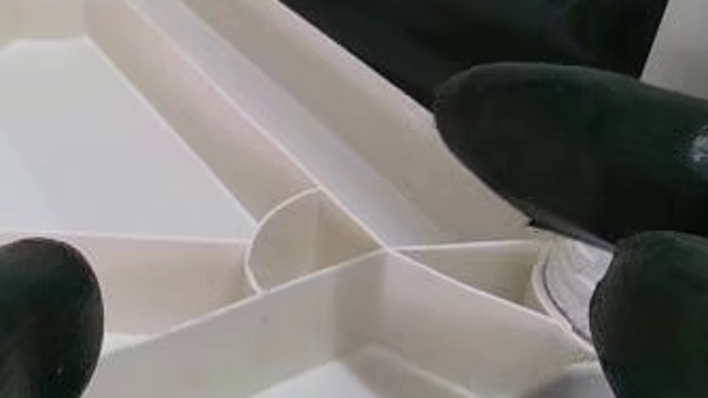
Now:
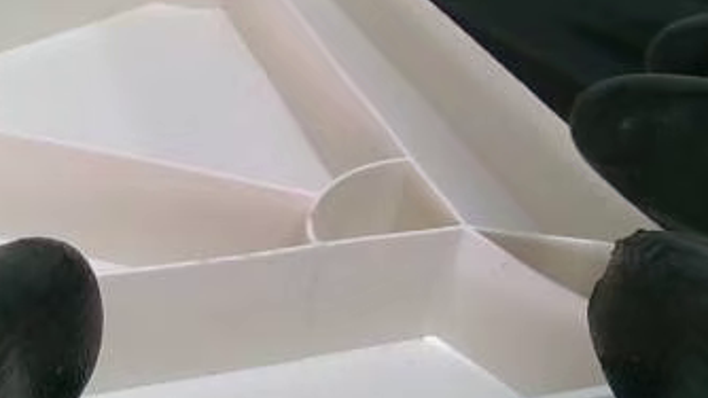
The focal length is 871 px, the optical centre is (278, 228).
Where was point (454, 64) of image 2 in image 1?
[330, 72]
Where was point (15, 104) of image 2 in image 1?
out of view
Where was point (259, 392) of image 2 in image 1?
out of view
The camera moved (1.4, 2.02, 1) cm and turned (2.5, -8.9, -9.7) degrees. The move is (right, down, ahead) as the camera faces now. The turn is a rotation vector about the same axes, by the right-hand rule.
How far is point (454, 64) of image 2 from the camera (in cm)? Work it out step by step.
Match in image 1: (330, 72)
Lens distortion: small
Without the rotation = (330, 72) rotated by (-2.5, 8.9, 9.7) degrees = (490, 130)
Parallax in y = 130 − 64 = 66 px
Pixels from centre = 130 − 228 = -98 px
Depth = (focal length × move down − pixels from centre × move ahead) ÷ parallax = (871 × 2.02 − (-98) × 1) ÷ 66 = (1759.42 − (-98)) ÷ 66 = 1857.42 ÷ 66 = 28.1 cm
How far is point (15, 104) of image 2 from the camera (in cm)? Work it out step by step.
Match in image 1: out of view, so can't triangulate
Estimated depth ≈ 27.5 cm
